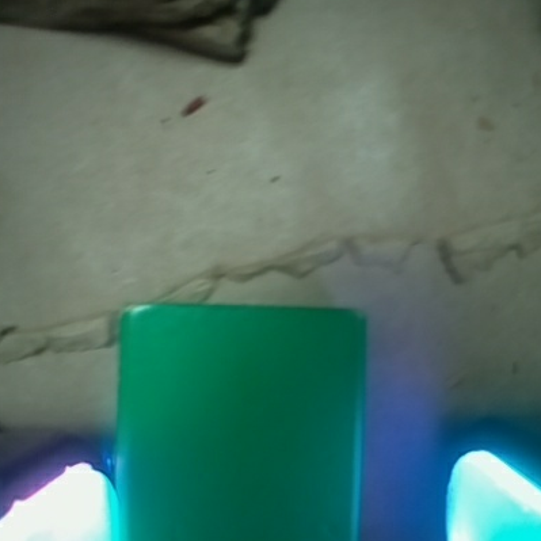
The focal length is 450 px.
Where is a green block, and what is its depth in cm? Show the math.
Position in the image: (240, 464)
Endpoints: (117, 464), (361, 464)
Apparent span = 361 - 117 = 244 px
Physical span: about 2.8 cm
Depth = focal length * physical span / apparent span = 450 * 2.8 / 244 = 5.2 cm
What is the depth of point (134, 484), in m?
0.051
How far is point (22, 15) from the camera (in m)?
0.060
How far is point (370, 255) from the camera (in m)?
0.065
